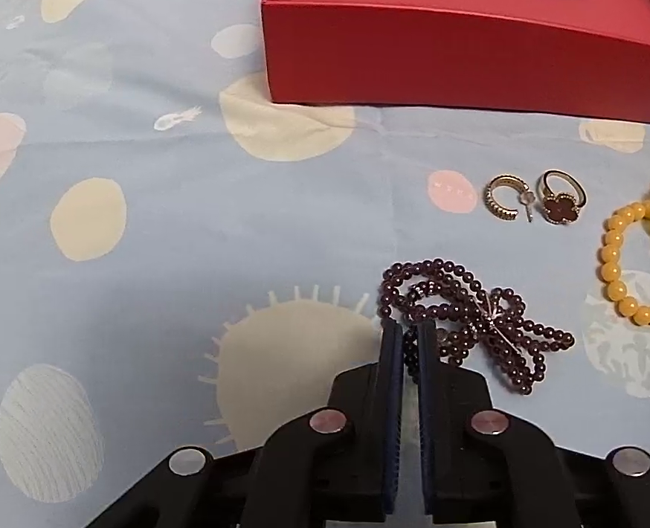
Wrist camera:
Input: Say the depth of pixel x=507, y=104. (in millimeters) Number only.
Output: 170
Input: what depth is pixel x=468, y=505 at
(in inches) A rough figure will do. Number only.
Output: 3
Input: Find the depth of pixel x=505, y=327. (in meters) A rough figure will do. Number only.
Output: 0.14
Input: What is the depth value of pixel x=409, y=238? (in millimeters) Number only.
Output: 155
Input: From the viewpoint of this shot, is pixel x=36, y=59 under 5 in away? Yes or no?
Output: no
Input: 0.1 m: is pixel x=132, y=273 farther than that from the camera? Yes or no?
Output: yes
